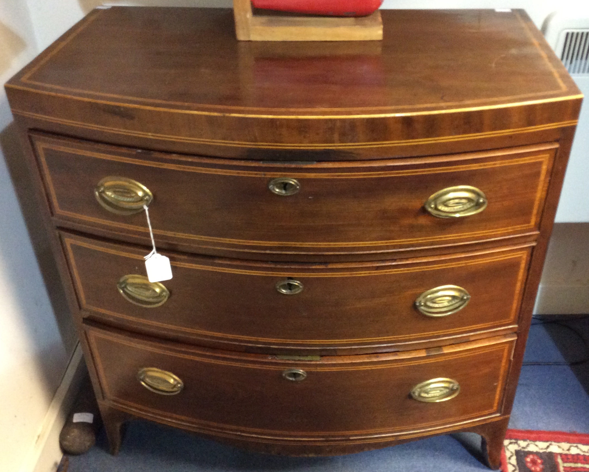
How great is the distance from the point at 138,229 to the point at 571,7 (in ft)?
3.20

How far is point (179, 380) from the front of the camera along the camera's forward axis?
1.11 m

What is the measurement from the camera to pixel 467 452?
135 centimetres

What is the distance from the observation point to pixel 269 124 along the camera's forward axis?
76 centimetres

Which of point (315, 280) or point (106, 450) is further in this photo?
point (106, 450)

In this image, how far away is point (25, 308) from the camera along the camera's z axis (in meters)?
1.21

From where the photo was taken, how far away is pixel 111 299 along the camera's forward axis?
1.04m

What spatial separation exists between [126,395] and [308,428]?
1.30 feet

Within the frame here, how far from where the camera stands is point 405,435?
1146mm

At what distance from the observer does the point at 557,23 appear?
1.11 metres

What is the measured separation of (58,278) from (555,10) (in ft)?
4.14

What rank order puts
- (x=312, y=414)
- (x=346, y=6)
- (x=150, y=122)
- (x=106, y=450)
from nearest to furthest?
1. (x=150, y=122)
2. (x=346, y=6)
3. (x=312, y=414)
4. (x=106, y=450)

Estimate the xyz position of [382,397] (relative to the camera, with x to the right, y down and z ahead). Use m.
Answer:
(0.17, 0.31, 1.08)

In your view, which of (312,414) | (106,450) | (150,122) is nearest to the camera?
(150,122)

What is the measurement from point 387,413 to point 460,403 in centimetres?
15

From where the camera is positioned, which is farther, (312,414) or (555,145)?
(312,414)

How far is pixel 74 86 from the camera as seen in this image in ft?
2.78

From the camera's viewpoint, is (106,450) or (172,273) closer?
(172,273)

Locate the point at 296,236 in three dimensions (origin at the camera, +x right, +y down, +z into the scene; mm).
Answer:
(2, 1, 867)

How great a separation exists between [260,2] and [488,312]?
66 cm

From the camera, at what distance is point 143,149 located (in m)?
0.84

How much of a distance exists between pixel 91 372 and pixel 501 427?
34.6 inches

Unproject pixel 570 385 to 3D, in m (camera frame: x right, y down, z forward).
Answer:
(0.73, 0.40, 1.49)
